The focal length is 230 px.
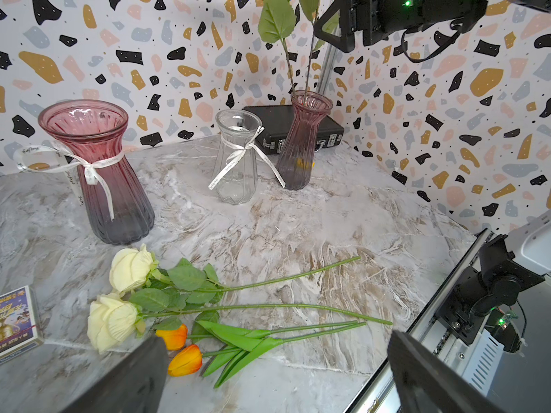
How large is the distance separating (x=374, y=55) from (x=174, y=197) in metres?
0.761

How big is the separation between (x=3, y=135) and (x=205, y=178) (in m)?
0.385

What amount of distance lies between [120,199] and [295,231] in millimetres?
340

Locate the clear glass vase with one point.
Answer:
(237,157)

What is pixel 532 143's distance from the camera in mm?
570

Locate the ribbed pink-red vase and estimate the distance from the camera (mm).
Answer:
[95, 171], 333 mm

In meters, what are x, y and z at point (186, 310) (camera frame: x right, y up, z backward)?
(-0.144, -0.159, -0.371)

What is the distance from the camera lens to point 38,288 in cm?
36.0

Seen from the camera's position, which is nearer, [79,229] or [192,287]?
[192,287]

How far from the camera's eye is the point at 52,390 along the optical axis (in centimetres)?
28.4

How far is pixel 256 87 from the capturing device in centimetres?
80.0

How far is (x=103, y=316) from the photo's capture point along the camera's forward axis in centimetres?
30.6

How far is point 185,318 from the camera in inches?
14.46

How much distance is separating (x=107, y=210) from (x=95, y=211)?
0.020 meters

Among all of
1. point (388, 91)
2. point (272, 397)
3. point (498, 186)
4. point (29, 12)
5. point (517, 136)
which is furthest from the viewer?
point (388, 91)

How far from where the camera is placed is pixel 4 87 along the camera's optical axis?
43.4 centimetres

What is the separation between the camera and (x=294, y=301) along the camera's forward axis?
1.376 ft

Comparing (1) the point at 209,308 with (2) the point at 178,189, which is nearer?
(1) the point at 209,308

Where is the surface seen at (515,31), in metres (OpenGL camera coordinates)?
(0.553, 0.377, -0.544)
